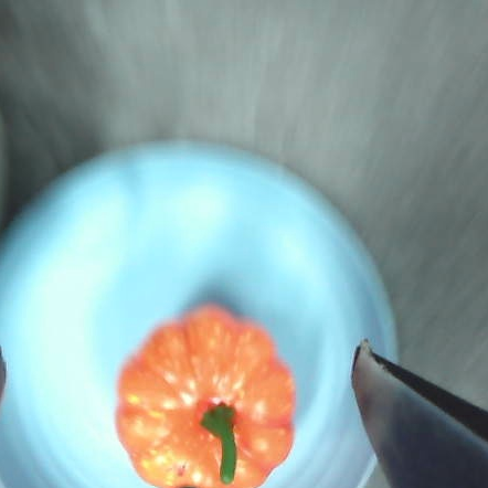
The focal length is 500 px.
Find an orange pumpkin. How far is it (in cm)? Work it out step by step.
Pixel: (205, 411)
Opposite edges: (126, 448), (286, 368)
Size in the image = √((286 − 126)² + (448 − 368)²) = 179 px
Real size ≈ 7.3 cm
Distance = focal length × real size ÷ size in the image = 500 × 7.3 ÷ 179 = 20.4 cm
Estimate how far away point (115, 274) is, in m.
0.27
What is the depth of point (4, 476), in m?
0.23
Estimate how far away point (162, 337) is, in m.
0.21
